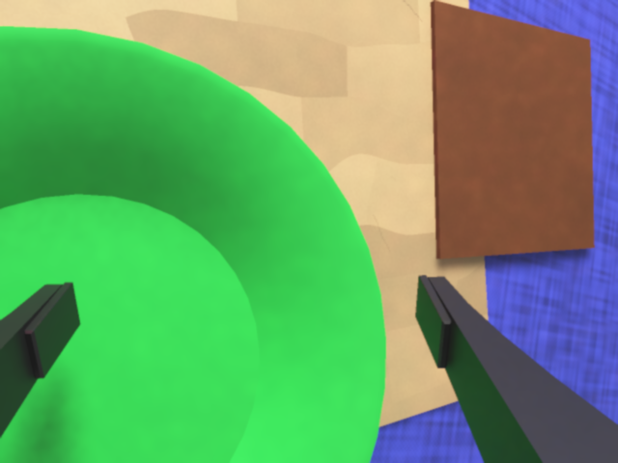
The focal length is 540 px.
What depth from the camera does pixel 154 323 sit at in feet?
0.48

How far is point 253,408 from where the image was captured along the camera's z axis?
162mm

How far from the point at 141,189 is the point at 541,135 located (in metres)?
0.17

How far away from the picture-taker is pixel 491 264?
22.1cm

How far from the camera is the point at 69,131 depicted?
0.13m

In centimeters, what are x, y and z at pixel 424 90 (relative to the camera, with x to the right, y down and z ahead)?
(4.3, -5.3, 20.2)

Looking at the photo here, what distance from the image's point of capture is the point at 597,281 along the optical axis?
0.26m

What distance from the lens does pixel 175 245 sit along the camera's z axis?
0.493 ft

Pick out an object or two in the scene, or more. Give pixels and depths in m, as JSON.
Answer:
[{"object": "plate", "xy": [180, 265], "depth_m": 0.151}, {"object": "tile", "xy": [510, 136], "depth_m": 0.222}]

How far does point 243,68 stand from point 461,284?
0.12 meters

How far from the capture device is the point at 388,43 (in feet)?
0.63

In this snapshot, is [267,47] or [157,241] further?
[267,47]

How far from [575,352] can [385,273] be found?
0.389ft

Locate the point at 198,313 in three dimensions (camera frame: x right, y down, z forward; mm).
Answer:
(-32, 24, 153)

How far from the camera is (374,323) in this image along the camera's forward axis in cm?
16.7

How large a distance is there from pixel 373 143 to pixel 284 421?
0.319 ft

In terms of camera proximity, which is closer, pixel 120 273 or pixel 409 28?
pixel 120 273
